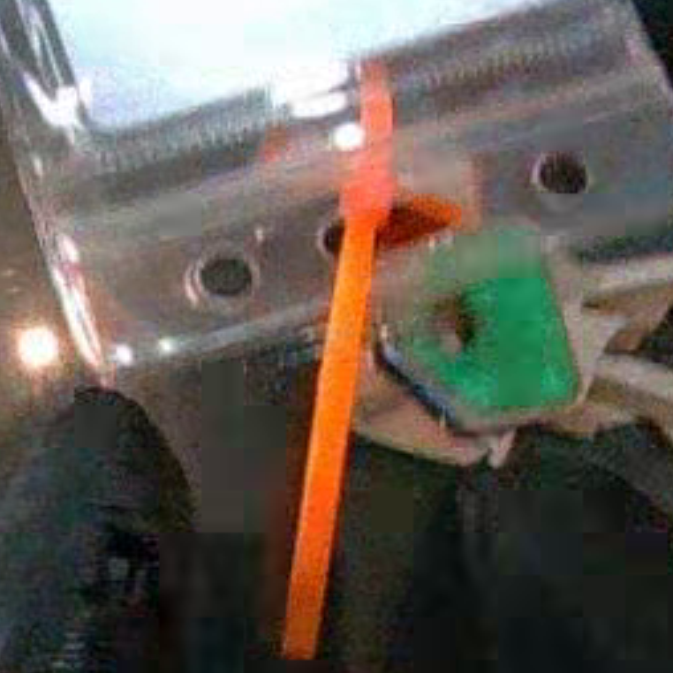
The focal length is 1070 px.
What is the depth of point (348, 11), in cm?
10.6
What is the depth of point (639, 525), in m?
0.09
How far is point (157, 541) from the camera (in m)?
0.08
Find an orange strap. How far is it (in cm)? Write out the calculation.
Position in the image: (369, 186)
Endpoints: (289, 658), (387, 78)
Size in the image = sqrt((387 - 289)^2 + (658 - 78)^2) = 588 px
True size: about 5.6 cm
Distance = focal length * true size / size in the image = 1070 * 5.6 / 588 = 10.2 cm
